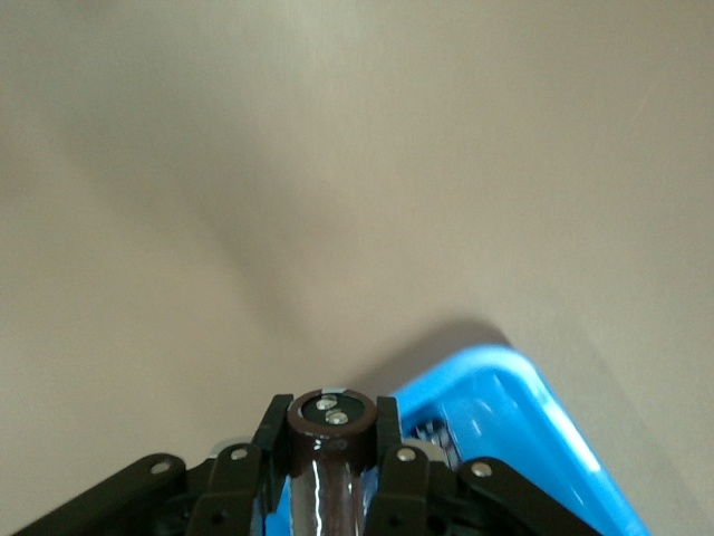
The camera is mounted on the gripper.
Which is the far one, the point at column 119, row 345 or the dark brown cylindrical capacitor located at column 326, row 475? -> the point at column 119, row 345
What distance is the point at column 61, row 210 from the camera at? -> ~11.8 in
In the actual world, the dark brown cylindrical capacitor located at column 326, row 475 is how far from the point at column 119, row 345? -> ~9.5 in
I'm wondering how far the point at column 688, row 477 is from the point at column 9, row 338. -> ~19.6 in
Give the depth of the point at column 365, row 161 relative to the camera. -> ~11.1 in
How far does the point at column 181, row 403 lie from the point of view of this shot? -> ~12.4 in
